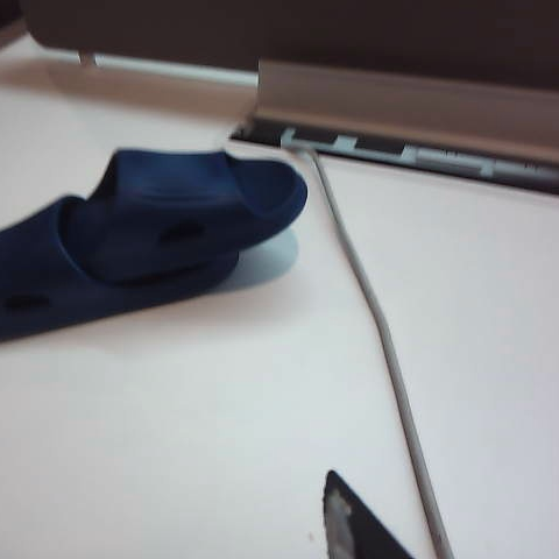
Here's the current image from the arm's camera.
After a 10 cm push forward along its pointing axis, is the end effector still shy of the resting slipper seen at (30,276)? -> Yes
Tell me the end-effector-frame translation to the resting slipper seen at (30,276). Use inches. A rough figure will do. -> left: 5 / down: 5 / forward: 11
